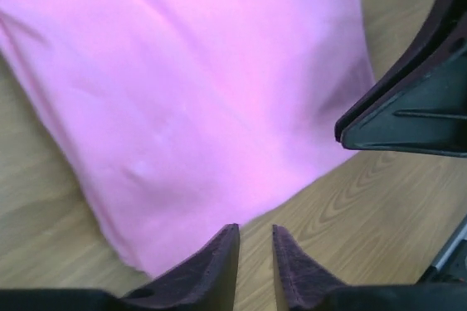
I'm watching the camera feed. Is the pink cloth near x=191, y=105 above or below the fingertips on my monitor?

The pink cloth near x=191, y=105 appears above the fingertips in the camera image.

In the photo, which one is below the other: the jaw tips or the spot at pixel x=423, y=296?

The spot at pixel x=423, y=296 appears below the jaw tips in the photo.

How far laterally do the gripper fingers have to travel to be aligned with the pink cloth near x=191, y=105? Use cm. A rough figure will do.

My estimate is 4 centimeters left.

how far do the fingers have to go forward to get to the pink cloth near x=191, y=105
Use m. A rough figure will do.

Estimated 0.10 meters.

